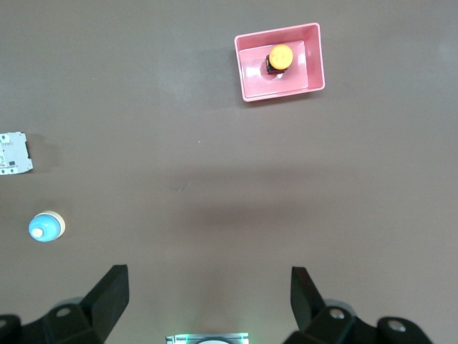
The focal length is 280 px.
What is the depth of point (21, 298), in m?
0.633
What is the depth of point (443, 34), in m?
0.527
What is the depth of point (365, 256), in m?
0.619
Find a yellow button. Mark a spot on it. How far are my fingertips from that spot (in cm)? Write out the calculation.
Where the fingertips would meet: pixel (212, 274), depth ≈ 16.4 cm
Yellow button: pixel (279, 56), depth ≈ 45.6 cm
Ahead = object depth - fingertip depth = 45.6 - 16.4 = 29.2 cm
Right of the fingertips ≈ 9.1 cm
Down from the fingertips ≈ -25.1 cm
Straight-line distance = sqrt(ahead^2 + right^2 + down^2) = sqrt(29.2^2 + 9.1^2 + (-25.1)^2) = 39.6 cm
